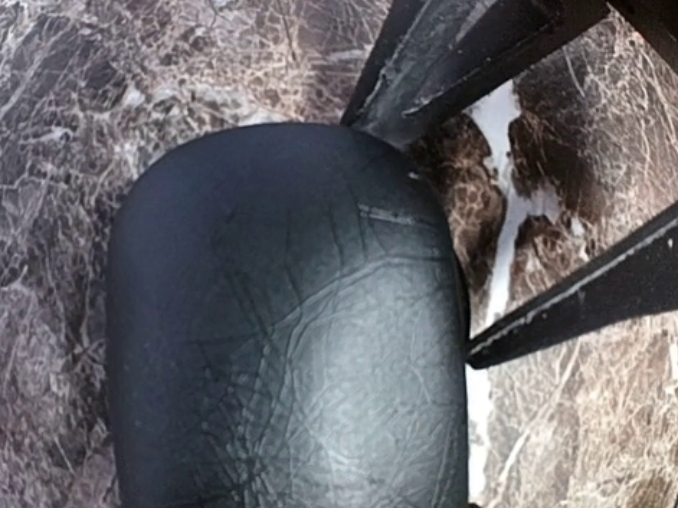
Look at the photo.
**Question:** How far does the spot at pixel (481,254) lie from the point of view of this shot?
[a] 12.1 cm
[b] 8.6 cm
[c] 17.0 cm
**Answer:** a

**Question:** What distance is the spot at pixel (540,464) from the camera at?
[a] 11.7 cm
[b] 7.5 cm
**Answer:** a

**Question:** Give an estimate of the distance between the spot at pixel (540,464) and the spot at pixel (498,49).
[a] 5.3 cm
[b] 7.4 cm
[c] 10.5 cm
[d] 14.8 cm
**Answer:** c

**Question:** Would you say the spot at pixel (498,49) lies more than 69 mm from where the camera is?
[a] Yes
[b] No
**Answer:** a

